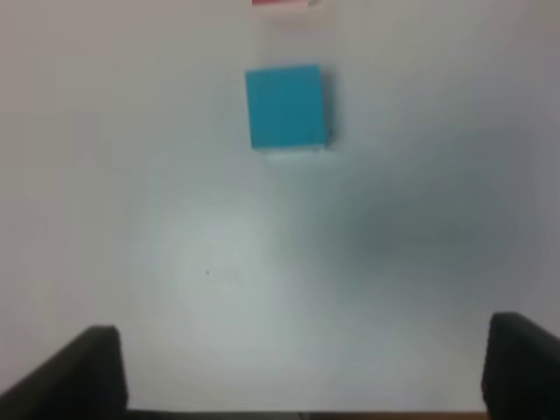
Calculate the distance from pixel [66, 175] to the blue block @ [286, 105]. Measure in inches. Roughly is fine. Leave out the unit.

6

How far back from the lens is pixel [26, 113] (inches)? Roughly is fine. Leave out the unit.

13

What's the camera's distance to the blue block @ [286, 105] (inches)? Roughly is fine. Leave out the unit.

11

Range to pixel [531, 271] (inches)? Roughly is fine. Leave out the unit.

12

